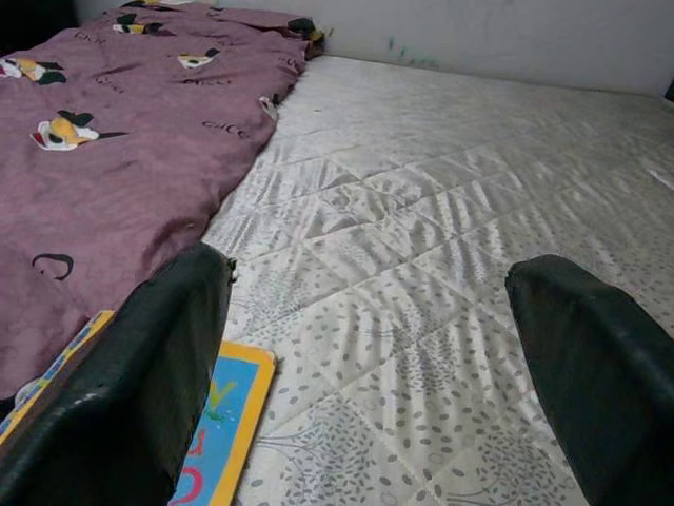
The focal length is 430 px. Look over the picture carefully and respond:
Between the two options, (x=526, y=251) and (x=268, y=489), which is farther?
(x=526, y=251)

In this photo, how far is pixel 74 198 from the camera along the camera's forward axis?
510 mm

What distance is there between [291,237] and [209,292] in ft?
1.46

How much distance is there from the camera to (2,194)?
500 millimetres

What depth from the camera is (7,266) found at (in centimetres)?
36.2

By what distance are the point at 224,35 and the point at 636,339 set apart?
1.26 m

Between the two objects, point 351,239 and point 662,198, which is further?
point 662,198

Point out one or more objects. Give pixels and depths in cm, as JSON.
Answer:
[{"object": "book", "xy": [222, 422], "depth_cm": 32.0}]

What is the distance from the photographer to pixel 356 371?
377mm

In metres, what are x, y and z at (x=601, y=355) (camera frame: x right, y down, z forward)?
(0.042, 0.017, 0.068)

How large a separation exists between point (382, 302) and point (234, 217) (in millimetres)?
228

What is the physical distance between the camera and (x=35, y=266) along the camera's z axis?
0.40 meters

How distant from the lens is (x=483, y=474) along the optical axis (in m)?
0.32

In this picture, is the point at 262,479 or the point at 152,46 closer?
the point at 262,479

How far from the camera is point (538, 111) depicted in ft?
3.47

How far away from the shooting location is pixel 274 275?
0.47 m

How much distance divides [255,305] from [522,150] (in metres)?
0.66

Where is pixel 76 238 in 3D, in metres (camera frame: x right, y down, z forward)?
(-0.275, -0.012, 0.447)
